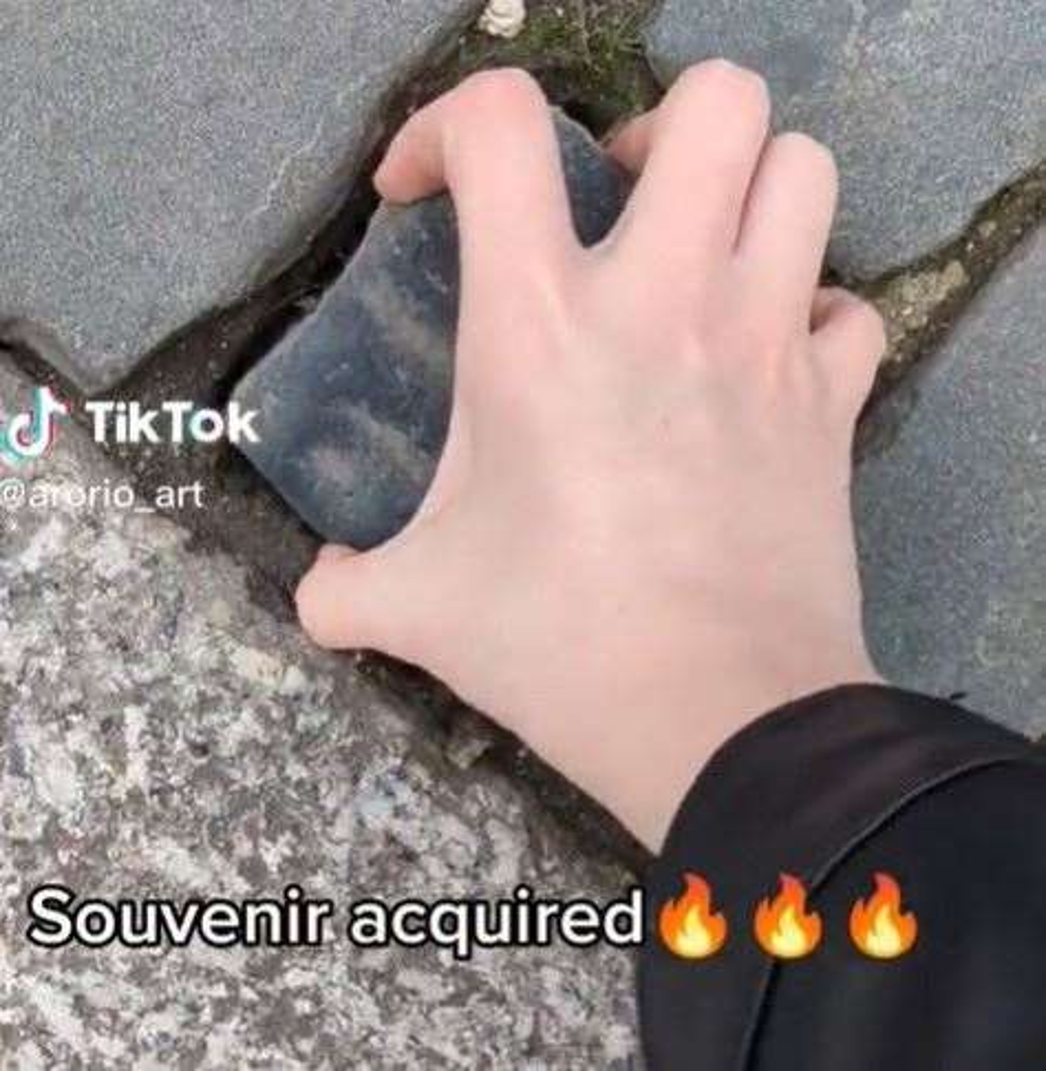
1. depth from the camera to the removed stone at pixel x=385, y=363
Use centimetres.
about 58.5 centimetres
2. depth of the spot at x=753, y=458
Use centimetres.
about 54.7 centimetres
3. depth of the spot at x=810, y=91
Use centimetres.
about 60.1 centimetres
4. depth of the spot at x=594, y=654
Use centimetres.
about 53.4 centimetres
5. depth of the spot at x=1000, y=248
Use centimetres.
about 60.9 centimetres
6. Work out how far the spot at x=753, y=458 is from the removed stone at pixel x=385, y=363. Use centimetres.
about 8.3 centimetres
